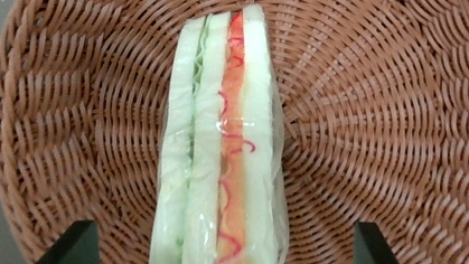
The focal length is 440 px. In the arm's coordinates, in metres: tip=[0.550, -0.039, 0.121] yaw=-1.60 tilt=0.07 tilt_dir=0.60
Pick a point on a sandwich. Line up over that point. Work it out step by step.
Sandwich: pixel (219, 185)
Spot straight below the gripper: (230, 225)
Offset right in the image: about -0.005 m
Offset up in the image: about 0.012 m
Image right, in the arm's axes = (cos(yaw), sin(yaw)) = (cos(-1.60), sin(-1.60)) = (-0.029, -1.000)
Image up, in the arm's axes = (-sin(yaw), cos(yaw)) = (1.000, -0.029)
Move = offset right * image right + offset up * image up = -0.005 * (-0.029, -1.000) + 0.012 * (1.000, -0.029) = (0.012, 0.005) m
Target = tip + move = (0.550, -0.039) + (0.012, 0.005) = (0.562, -0.034) m
Distance to move = sqrt(0.012^2 + 0.005^2) = 0.013 m
Lined up already (within 0.02 m)? 0.013 < 0.02, so yes
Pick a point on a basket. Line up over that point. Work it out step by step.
Basket: pixel (404, 72)
Spot straight below the gripper: (230, 225)
Offset right in the image: about 0.093 m
Offset up in the image: about 0.052 m
Image right, in the arm's axes = (cos(yaw), sin(yaw)) = (cos(-1.60), sin(-1.60)) = (-0.029, -1.000)
Image up, in the arm's axes = (-sin(yaw), cos(yaw)) = (1.000, -0.029)
Move = offset right * image right + offset up * image up = 0.093 * (-0.029, -1.000) + 0.052 * (1.000, -0.029) = (0.049, -0.095) m
Target = tip + move = (0.550, -0.039) + (0.049, -0.095) = (0.599, -0.134) m
Distance to move = sqrt(0.049^2 + (-0.095)^2) = 0.107 m
Lined up already (within 0.02 m)? 0.107 >= 0.02, so no
